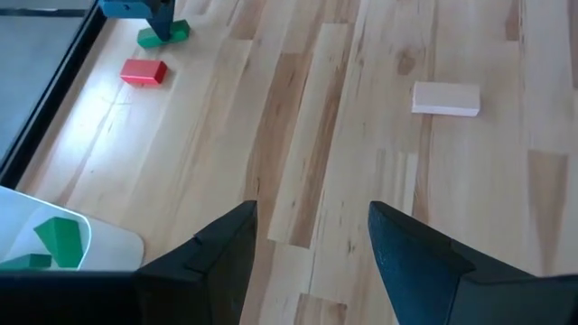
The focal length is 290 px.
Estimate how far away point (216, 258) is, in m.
0.063
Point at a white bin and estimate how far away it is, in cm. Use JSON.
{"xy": [113, 246], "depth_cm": 27.2}
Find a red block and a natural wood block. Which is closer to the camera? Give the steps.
Red block: pixel (143, 71), depth ≈ 39.9 cm
Natural wood block: pixel (442, 98), depth ≈ 29.2 cm
Depths: 29.2 < 39.9
Closer to the camera: natural wood block
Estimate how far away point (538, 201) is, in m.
0.255
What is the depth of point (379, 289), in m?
0.258
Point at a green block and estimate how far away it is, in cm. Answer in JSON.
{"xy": [57, 231], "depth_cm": 30.9}
